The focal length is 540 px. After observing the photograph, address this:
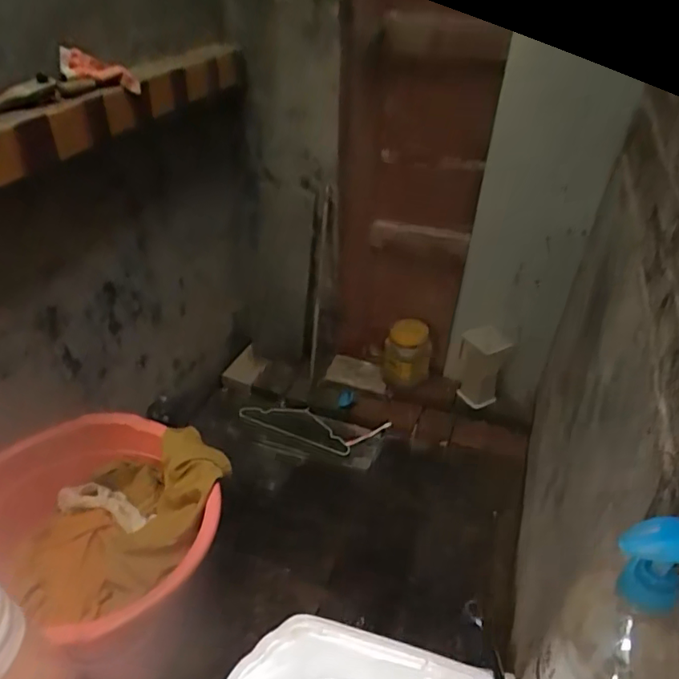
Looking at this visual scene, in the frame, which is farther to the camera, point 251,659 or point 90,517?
point 90,517

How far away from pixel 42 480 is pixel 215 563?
522mm

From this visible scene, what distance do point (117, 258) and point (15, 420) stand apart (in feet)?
1.60

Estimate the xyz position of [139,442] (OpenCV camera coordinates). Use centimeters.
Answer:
(-41.7, 22.1, 110.6)

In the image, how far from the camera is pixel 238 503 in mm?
1732

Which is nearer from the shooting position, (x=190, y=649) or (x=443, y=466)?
(x=190, y=649)

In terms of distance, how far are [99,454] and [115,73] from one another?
2.715 ft

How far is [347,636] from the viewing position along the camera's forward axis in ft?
1.73

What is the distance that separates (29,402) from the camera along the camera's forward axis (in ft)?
3.76

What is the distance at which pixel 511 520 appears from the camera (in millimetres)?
1553

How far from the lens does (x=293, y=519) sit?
1.68 m

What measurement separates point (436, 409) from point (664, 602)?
1621mm

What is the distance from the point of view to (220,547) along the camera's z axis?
1.45m

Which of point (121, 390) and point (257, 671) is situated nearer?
point (257, 671)

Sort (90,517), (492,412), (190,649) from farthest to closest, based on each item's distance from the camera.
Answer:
(492,412) → (190,649) → (90,517)

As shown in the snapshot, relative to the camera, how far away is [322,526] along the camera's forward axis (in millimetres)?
1664

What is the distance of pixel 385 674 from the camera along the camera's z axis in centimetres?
49.6

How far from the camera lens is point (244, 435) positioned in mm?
1863

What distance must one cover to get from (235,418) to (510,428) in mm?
956

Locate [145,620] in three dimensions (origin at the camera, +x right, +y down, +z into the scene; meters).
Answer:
(-0.481, 0.696, 1.248)

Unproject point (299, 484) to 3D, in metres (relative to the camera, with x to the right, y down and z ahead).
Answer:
(-0.133, 0.484, 1.732)

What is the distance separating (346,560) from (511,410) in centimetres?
84.6

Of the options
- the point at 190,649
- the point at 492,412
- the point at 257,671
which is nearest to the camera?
the point at 257,671
